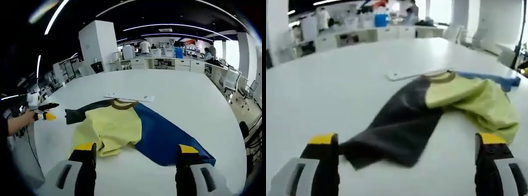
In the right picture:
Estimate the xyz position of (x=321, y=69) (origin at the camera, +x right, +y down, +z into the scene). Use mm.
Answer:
(-351, -123, 479)

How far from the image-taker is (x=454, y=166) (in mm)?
164

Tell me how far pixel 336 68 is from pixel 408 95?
0.36 metres

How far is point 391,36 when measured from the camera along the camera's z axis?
6.709ft

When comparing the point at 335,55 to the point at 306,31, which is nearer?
the point at 335,55

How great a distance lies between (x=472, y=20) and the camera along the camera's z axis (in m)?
2.95

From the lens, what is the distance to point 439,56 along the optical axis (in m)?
0.58

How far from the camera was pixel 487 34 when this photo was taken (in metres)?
3.23

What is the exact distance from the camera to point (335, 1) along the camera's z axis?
395.3 cm

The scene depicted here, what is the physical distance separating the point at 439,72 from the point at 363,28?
78.24 inches

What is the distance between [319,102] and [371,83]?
168 mm

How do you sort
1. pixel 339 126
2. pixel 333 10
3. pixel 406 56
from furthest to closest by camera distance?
pixel 333 10, pixel 406 56, pixel 339 126

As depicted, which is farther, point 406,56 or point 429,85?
point 406,56

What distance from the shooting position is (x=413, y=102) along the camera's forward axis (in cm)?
27.6

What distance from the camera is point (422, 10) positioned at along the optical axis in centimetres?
467.8

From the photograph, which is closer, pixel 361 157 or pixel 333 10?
pixel 361 157

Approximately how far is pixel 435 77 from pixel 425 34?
2.80 metres

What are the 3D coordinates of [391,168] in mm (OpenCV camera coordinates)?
(-10, 113, 172)

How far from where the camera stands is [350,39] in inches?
147.79

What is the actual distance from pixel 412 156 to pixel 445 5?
18.453 ft

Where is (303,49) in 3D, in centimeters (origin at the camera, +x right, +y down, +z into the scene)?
(-232.7, -109.4, 216.0)

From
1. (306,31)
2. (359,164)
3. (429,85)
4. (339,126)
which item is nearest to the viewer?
(359,164)

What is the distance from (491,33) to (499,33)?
0.36 metres
